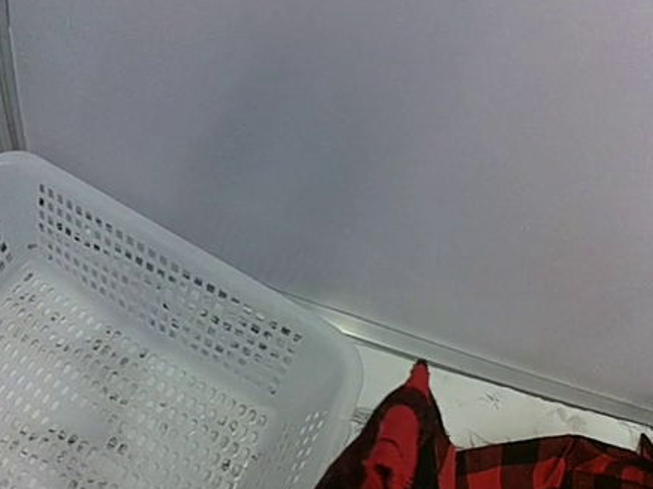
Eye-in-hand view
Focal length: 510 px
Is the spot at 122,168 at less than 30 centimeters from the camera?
no
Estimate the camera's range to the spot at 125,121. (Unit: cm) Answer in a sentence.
Measured from the camera, the spot at 125,121 is 37.9 centimeters away.
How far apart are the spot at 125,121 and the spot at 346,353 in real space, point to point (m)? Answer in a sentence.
Measured in 3D, the distance from the spot at 125,121 to the spot at 346,353 is 0.250 meters.
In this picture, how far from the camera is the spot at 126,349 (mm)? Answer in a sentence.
Measured from the camera, the spot at 126,349 is 405 millimeters away.
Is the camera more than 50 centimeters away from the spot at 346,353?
no
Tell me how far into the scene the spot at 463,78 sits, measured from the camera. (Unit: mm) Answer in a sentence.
The spot at 463,78 lies at roughly 286 millimeters from the camera.
